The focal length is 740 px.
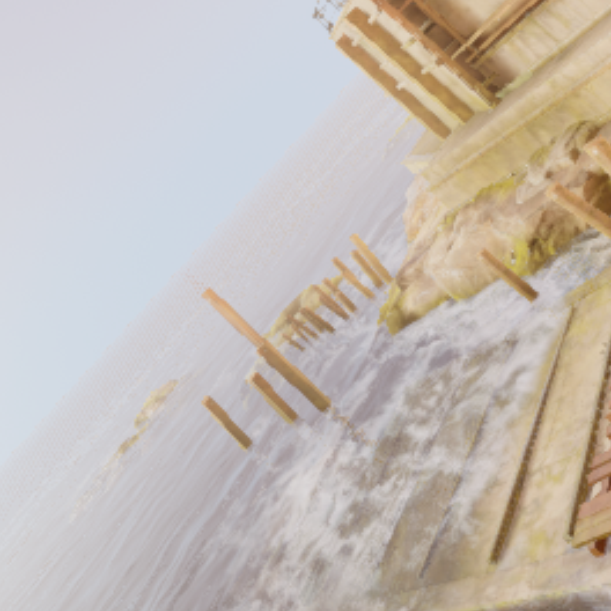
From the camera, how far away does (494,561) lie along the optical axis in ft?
39.2

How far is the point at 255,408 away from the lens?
119 feet

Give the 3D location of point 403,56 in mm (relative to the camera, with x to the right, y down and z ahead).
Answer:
(2888, -7552, 21991)

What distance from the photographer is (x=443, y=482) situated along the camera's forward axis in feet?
49.7

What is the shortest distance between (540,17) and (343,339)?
49.8 ft

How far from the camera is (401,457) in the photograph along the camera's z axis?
17.6 m

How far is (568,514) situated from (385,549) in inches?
187

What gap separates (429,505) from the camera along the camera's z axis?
49.1 ft

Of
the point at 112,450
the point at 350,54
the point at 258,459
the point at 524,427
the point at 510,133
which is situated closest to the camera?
the point at 524,427

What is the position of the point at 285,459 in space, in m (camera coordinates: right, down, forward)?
(-0.88, 5.12, 27.03)

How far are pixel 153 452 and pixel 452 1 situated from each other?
39.0 m

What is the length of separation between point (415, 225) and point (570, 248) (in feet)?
30.5

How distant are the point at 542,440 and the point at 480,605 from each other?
293 centimetres

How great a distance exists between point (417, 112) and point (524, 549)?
58.5 ft

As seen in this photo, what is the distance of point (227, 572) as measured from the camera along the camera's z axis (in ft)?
77.4

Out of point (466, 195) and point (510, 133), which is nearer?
point (510, 133)

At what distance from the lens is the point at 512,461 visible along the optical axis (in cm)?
1354

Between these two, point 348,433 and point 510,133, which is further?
point 348,433

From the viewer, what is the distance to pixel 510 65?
20.0 metres

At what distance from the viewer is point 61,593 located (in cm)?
4148

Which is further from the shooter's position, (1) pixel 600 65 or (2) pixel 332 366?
(2) pixel 332 366

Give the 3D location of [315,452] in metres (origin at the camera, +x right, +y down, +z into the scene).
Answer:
(0.14, 4.49, 25.05)

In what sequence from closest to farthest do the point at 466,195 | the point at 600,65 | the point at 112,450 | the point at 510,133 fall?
the point at 600,65, the point at 510,133, the point at 466,195, the point at 112,450
